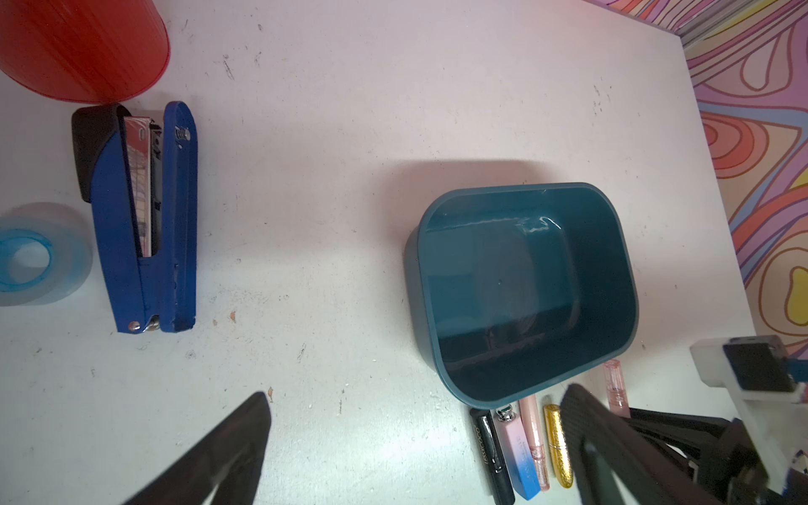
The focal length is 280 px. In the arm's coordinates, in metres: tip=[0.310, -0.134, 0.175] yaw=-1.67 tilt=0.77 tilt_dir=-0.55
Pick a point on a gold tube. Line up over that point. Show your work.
Gold tube: pixel (562, 476)
Going straight down, the gripper lands at: (331, 351)
Error right in the image ≈ 0.239 m
Error up in the image ≈ -0.125 m
Image right, in the arm's axes = (cos(yaw), sin(yaw)) = (cos(-1.67), sin(-1.67)) = (-0.099, -0.995)
Image up, in the arm's axes = (-sin(yaw), cos(yaw)) = (0.995, -0.099)
Move = error right × image right + error up × image up = 0.239 × (-0.099, -0.995) + (-0.125) × (0.995, -0.099) = (-0.148, -0.225) m
Goal = tip + move = (0.310, -0.134) + (-0.148, -0.225) = (0.162, -0.359) m
Distance to move = √((-0.148)² + (-0.225)²) = 0.269 m
Lined up before the move (within 0.02 m)? 0.269 ≥ 0.02, so no
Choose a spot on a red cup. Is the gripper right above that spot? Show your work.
Red cup: pixel (88, 51)
Going straight down, the gripper lands at: (331, 351)
Error right in the image ≈ -0.163 m
Error up in the image ≈ 0.179 m
Image right, in the arm's axes = (cos(yaw), sin(yaw)) = (cos(-1.67), sin(-1.67)) = (-0.099, -0.995)
Image up, in the arm's axes = (-sin(yaw), cos(yaw)) = (0.995, -0.099)
Move = error right × image right + error up × image up = -0.163 × (-0.099, -0.995) + 0.179 × (0.995, -0.099) = (0.194, 0.144) m
Goal = tip + move = (0.310, -0.134) + (0.194, 0.144) = (0.504, 0.010) m
Distance to move = √(0.194² + 0.144²) = 0.242 m
Lined up (within 0.02 m)? 0.242 ≥ 0.02, so no
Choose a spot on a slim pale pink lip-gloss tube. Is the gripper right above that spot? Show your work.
Slim pale pink lip-gloss tube: pixel (528, 407)
Going straight down, the gripper lands at: (331, 351)
Error right in the image ≈ 0.199 m
Error up in the image ≈ -0.060 m
Image right, in the arm's axes = (cos(yaw), sin(yaw)) = (cos(-1.67), sin(-1.67)) = (-0.099, -0.995)
Image up, in the arm's axes = (-sin(yaw), cos(yaw)) = (0.995, -0.099)
Move = error right × image right + error up × image up = 0.199 × (-0.099, -0.995) + (-0.060) × (0.995, -0.099) = (-0.079, -0.192) m
Goal = tip + move = (0.310, -0.134) + (-0.079, -0.192) = (0.231, -0.326) m
Distance to move = √((-0.079)² + (-0.192)²) = 0.208 m
Lined up (within 0.02 m)? 0.208 ≥ 0.02, so no
